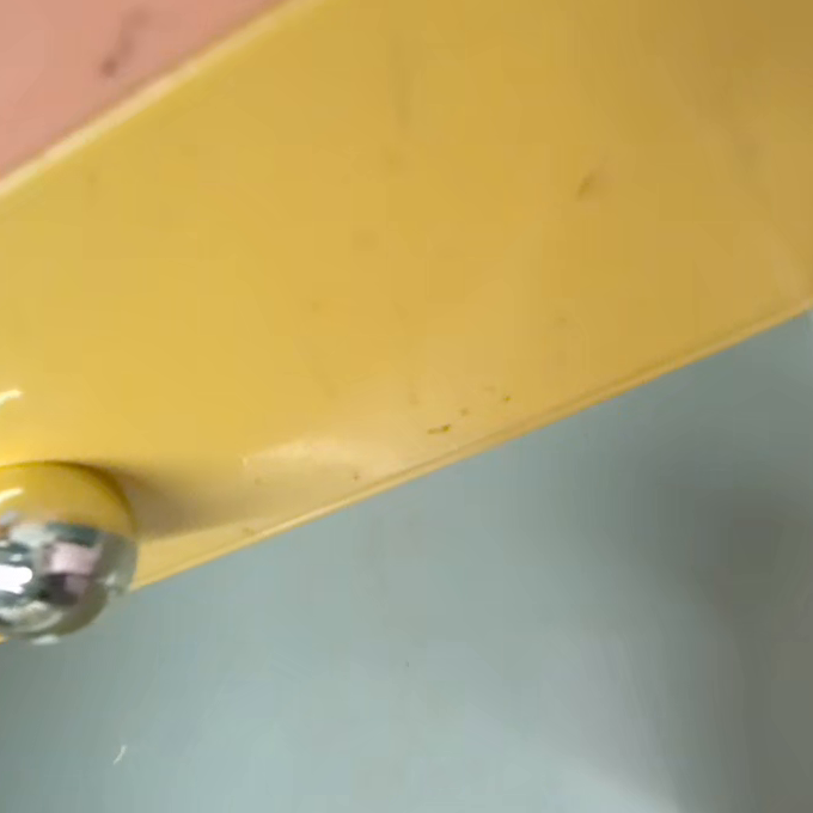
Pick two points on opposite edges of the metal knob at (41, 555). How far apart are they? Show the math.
Actual size ≈ 2.1 cm
Edges: (41, 463), (41, 641)
Apparent size = 641 − 463 = 178 px
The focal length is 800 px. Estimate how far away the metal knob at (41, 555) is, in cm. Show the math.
Depth = focal length × actual size ÷ apparent size = 800 × 2.1 ÷ 178 = 9.4 cm
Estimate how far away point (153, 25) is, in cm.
5.2
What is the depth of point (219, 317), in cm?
7.9
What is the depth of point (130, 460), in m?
0.105
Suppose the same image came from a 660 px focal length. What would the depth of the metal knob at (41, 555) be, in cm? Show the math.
Depth = focal length × actual size ÷ apparent size = 660 × 2.1 ÷ 178 = 7.8 cm
